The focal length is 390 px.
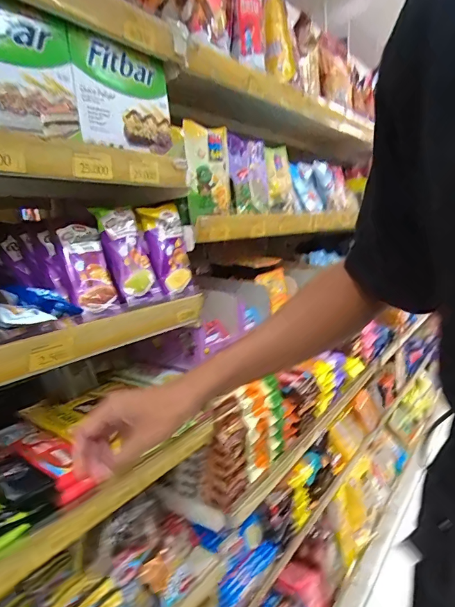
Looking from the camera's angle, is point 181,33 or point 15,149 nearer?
point 15,149

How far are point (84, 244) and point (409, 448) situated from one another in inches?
68.23

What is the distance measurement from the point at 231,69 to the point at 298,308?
44.7cm

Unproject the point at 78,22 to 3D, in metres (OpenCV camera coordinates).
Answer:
(-0.194, -0.367, 0.515)

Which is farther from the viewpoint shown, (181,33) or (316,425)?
(316,425)

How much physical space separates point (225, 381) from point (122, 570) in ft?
1.31

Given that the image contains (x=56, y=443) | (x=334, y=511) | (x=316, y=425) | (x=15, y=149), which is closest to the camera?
(x=15, y=149)

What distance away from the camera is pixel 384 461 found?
61.18 inches

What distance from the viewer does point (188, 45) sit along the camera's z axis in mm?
557

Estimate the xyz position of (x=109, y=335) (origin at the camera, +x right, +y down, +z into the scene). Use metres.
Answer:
(-0.146, 0.039, 0.489)

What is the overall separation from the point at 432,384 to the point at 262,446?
1.64m

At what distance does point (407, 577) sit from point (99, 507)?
126.5 centimetres

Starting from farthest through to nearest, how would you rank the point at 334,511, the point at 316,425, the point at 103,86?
1. the point at 334,511
2. the point at 316,425
3. the point at 103,86

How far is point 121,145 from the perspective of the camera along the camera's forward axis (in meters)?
0.49

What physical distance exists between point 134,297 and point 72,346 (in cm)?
11.0

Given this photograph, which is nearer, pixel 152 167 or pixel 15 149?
pixel 15 149

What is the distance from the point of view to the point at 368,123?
4.089 feet

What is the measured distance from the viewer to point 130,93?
51.2 cm

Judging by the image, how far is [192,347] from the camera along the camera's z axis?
0.66 metres

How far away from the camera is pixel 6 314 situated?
40.6cm

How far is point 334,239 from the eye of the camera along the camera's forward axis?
147.6 centimetres

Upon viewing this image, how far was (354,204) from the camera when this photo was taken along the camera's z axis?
4.122ft

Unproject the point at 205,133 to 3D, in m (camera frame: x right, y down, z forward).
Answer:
(-0.034, -0.263, 0.612)
